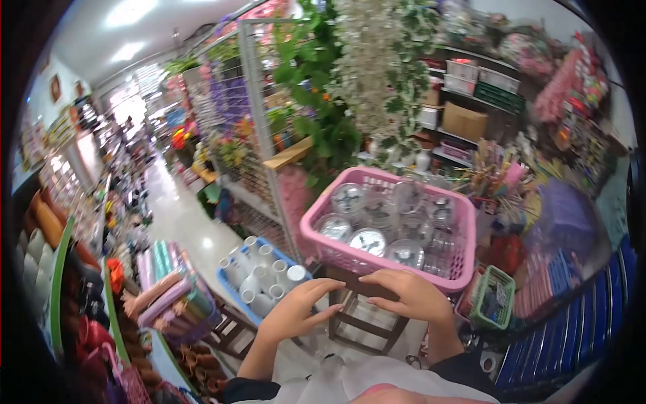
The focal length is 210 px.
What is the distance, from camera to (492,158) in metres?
1.156

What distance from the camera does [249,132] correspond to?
0.895 m

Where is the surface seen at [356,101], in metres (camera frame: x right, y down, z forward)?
(0.109, -0.373, 0.716)

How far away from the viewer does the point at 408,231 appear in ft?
1.658

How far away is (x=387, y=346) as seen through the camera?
84.6cm

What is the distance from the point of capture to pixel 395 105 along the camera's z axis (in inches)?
26.75

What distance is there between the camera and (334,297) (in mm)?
766

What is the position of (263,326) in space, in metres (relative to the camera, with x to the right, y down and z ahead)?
(-0.106, 0.209, 0.284)

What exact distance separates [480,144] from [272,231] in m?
1.692

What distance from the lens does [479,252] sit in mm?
1391

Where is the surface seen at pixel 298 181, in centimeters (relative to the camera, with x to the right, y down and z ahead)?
(-13.8, -8.7, 96.9)

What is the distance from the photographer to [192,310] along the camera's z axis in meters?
0.548

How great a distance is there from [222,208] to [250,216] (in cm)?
24.5

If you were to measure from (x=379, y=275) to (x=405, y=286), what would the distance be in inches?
1.92

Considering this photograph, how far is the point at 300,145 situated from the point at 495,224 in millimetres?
1789

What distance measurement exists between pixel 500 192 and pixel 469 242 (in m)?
0.973

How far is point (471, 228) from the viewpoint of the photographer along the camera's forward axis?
1.368 ft
